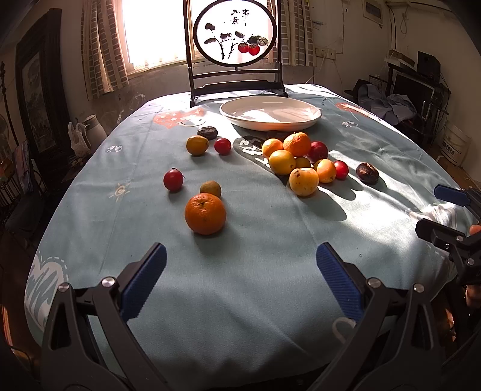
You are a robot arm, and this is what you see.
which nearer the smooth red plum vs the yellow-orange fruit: the smooth red plum
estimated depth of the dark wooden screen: 0.523 m
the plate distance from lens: 0.450 m
